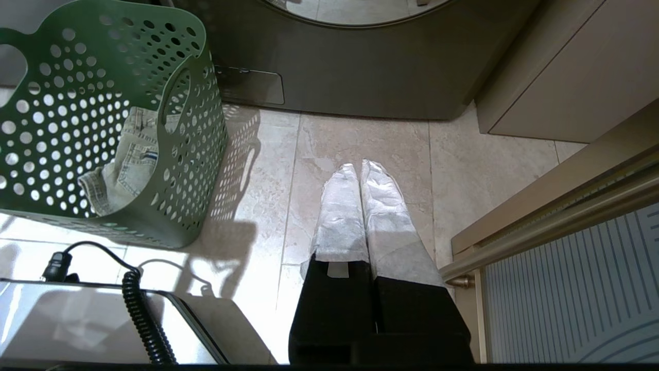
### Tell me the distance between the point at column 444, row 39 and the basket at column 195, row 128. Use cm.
46.5

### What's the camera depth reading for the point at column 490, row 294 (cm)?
55.5

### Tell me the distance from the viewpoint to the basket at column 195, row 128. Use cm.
56.2

